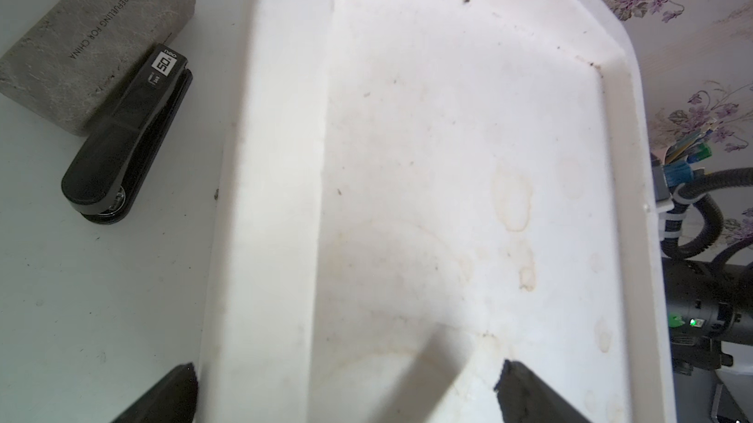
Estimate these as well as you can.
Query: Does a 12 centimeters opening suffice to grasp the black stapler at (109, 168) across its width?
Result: yes
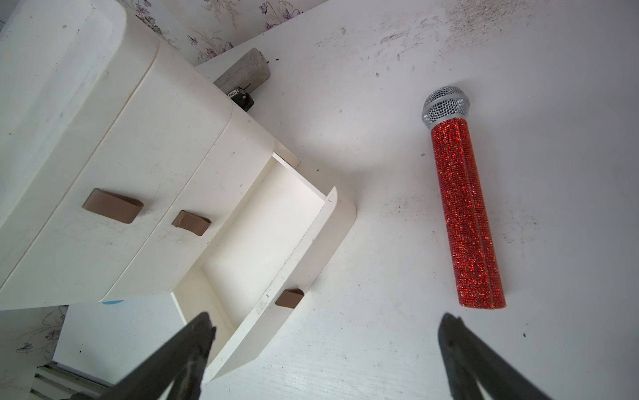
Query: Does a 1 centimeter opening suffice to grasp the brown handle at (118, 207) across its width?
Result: no
